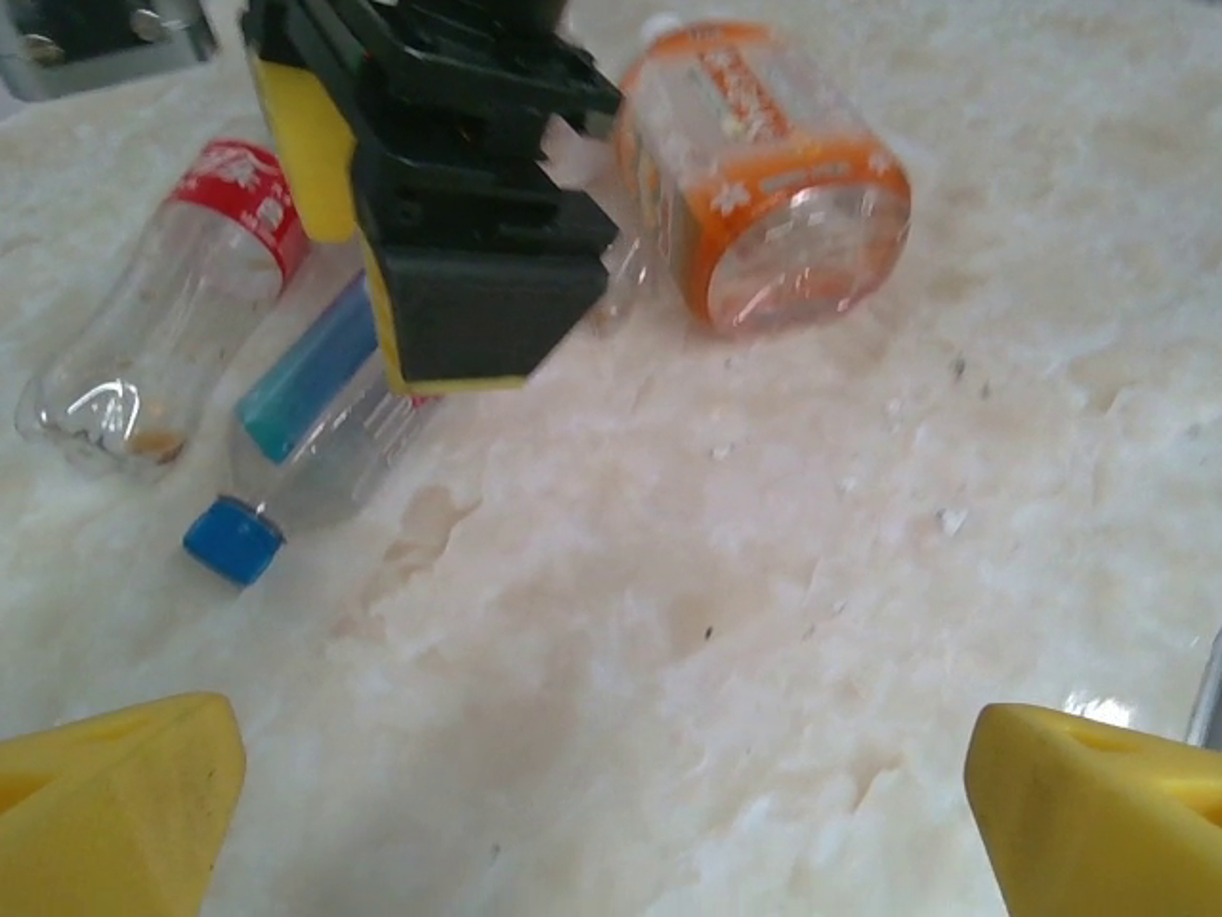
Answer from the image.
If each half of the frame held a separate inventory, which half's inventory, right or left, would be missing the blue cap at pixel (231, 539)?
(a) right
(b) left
(a)
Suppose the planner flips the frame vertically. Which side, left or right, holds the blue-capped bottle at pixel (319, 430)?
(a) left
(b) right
(a)
